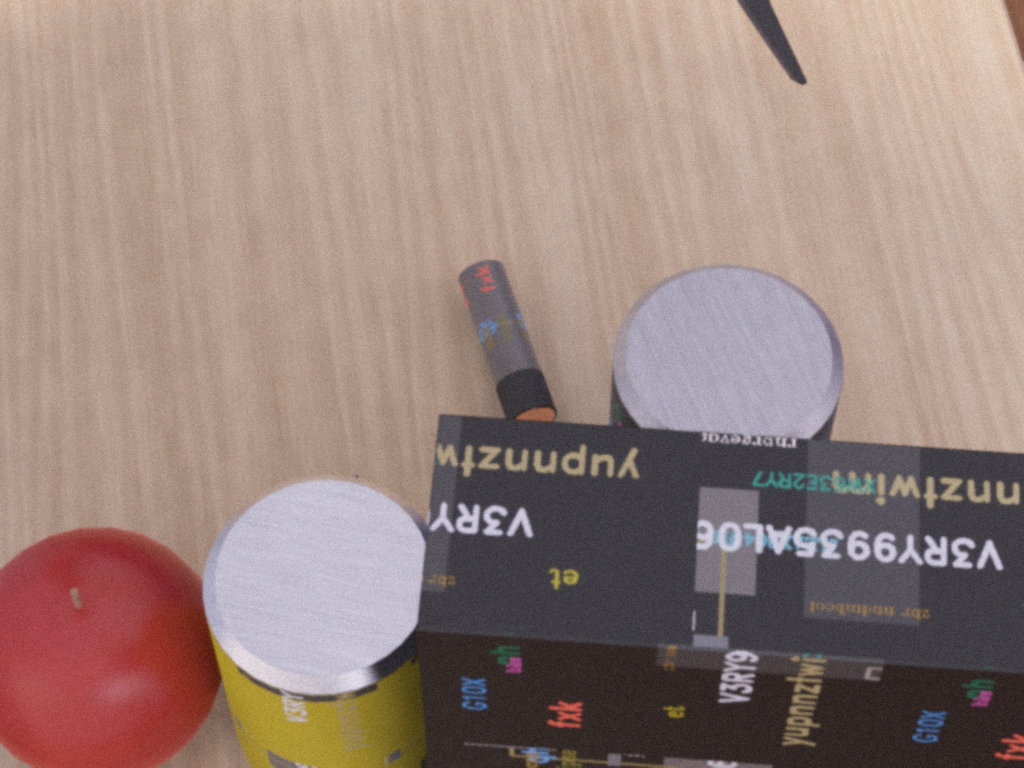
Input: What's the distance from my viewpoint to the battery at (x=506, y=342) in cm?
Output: 93.6
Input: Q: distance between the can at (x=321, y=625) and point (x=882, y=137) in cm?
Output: 34.2
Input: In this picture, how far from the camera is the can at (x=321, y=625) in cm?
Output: 78.2
